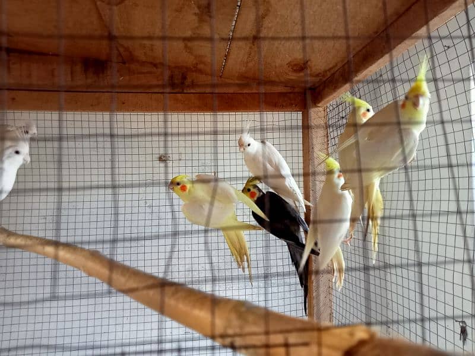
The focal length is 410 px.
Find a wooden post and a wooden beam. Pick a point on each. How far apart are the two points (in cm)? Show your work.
Wooden post: pixel (312, 196), depth: about 94.1 cm
Wooden beam: pixel (153, 102), depth: about 87.9 cm
Difference in the image plane: about 41.2 cm
Depth difference = 94.1 - 87.9 = 6.2 cm
Straight-line distance = sqrt(difference in the image plane^2 + depth difference^2) = sqrt(41.2^2 + 6.2^2) = 41.7 cm
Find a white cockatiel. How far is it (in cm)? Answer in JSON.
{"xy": [349, 161], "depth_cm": 66.9}
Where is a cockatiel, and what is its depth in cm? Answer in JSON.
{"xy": [385, 146], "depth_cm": 59.7}
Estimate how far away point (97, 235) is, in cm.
103.8
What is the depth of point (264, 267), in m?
1.089
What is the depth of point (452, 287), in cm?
82.0
